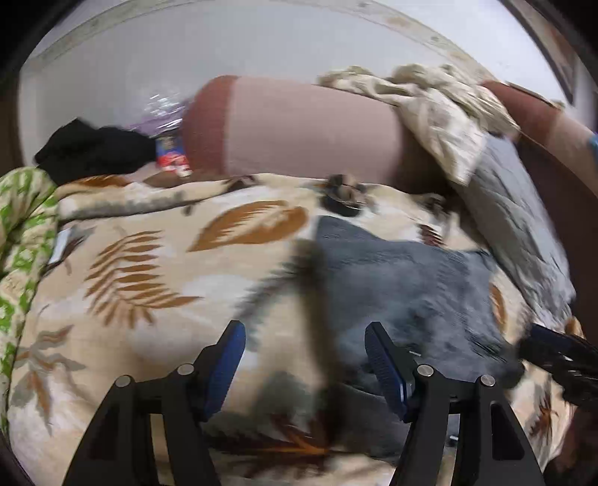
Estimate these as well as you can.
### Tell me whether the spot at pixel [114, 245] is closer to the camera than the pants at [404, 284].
No

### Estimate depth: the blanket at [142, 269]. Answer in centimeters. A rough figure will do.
About 21 cm

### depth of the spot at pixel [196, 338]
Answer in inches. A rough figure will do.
About 7 in

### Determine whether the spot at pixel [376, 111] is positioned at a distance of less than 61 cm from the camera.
Yes

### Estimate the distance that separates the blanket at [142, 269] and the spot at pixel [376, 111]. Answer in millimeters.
About 560 mm

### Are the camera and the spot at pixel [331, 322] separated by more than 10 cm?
Yes

